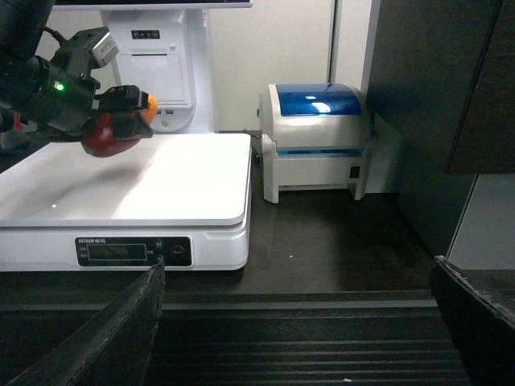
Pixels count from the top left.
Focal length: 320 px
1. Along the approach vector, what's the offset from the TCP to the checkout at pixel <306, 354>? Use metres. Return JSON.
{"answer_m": 0.188}
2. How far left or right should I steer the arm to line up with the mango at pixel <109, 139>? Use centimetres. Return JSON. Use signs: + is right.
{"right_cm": -18.4}
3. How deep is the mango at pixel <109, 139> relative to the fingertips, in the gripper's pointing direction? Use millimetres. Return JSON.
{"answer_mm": 264}
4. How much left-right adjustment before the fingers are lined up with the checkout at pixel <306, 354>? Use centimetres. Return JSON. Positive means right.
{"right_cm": 4.5}
